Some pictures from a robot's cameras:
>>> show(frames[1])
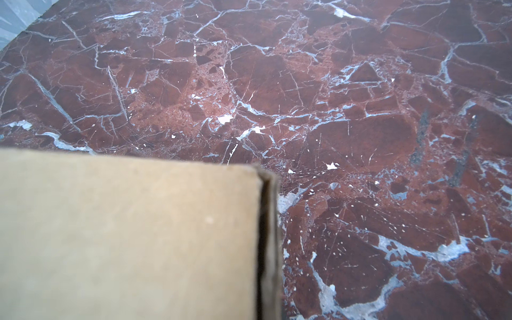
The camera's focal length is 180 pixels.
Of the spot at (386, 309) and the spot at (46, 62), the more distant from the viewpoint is the spot at (46, 62).
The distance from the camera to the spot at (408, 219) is 19 centimetres.
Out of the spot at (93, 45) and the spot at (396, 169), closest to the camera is the spot at (396, 169).
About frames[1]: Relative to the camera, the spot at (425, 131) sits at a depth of 23 centimetres.
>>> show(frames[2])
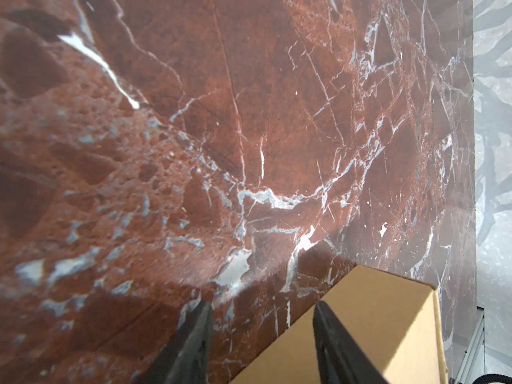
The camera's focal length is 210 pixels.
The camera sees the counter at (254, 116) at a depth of 11 centimetres.
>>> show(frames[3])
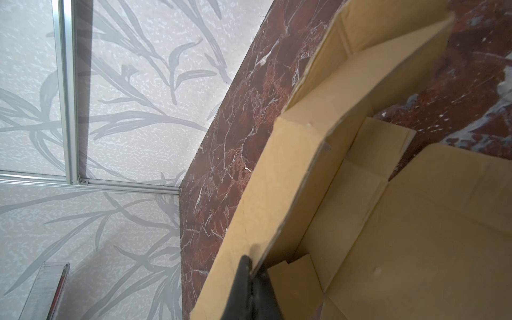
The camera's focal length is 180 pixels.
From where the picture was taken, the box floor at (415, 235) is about 16 centimetres away.
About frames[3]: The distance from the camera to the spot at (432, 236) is 16 centimetres.
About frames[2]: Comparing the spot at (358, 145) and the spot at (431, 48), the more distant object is the spot at (431, 48).
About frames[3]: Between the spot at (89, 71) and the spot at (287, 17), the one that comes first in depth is the spot at (287, 17).
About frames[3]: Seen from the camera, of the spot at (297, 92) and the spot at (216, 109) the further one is the spot at (216, 109).
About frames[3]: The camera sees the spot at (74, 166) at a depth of 64 centimetres.
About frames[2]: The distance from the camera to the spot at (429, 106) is 26 centimetres.
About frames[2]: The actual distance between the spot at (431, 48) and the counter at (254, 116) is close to 30 centimetres.
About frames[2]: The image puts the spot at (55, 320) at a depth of 7 centimetres.
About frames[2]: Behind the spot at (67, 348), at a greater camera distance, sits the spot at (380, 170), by 12 centimetres.
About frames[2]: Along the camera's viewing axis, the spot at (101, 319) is 8 centimetres out.
